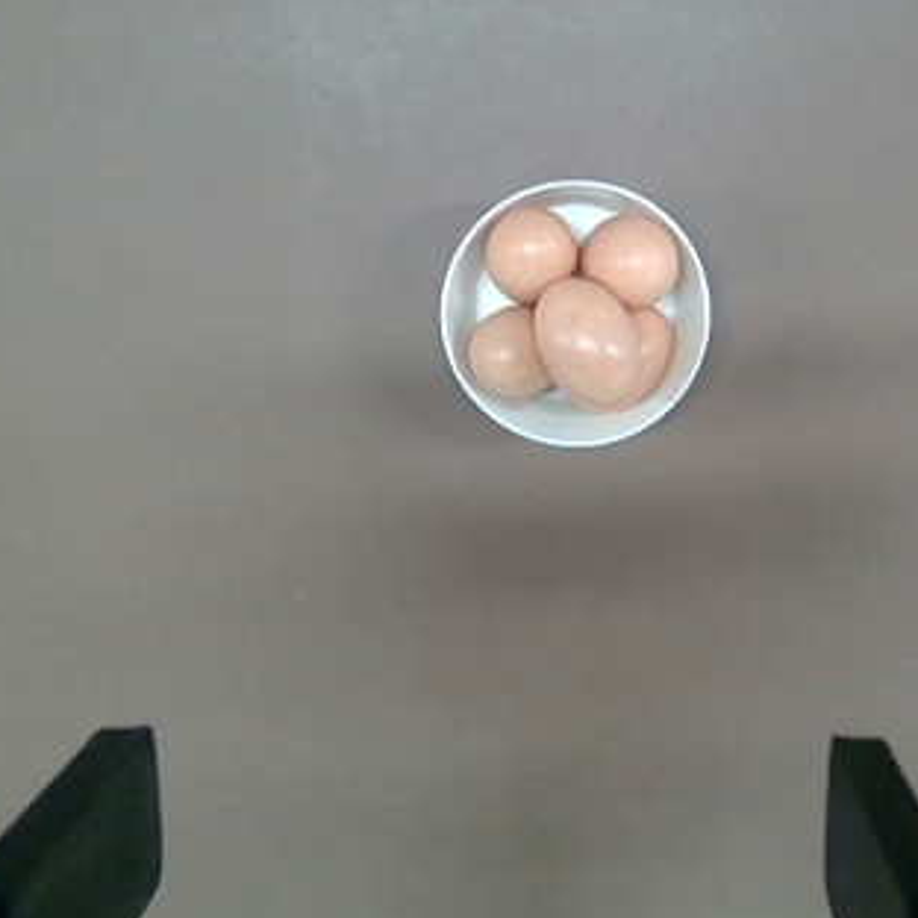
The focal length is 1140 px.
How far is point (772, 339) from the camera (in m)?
0.555
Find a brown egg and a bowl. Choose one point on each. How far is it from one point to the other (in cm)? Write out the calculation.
Brown egg: pixel (528, 245), depth ≈ 49.4 cm
Bowl: pixel (548, 416), depth ≈ 52.4 cm
Gap across the image ≈ 7.6 cm
Depth gap = 52.4 − 49.4 = 3.0 cm
Straight-line distance = √(gap across the image² + depth gap²) = √(7.6² + 3.0²) = 8.2 cm
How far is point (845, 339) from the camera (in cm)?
55.5
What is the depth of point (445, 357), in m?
0.555
